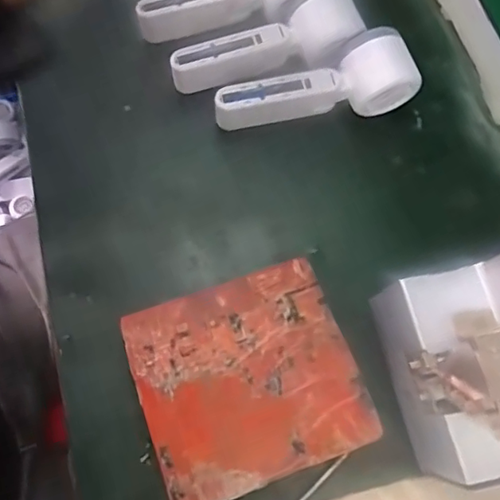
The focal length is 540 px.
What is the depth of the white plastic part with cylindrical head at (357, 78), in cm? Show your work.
Opposite edges: (221, 129), (411, 55)
Actual size ≈ 17.0 cm
Size in pixels = √((411 - 221)² + (129 - 55)²) = 204 px
Depth = focal length · actual size / size in pixels = 540 · 17.0 / 204 = 45.0 cm
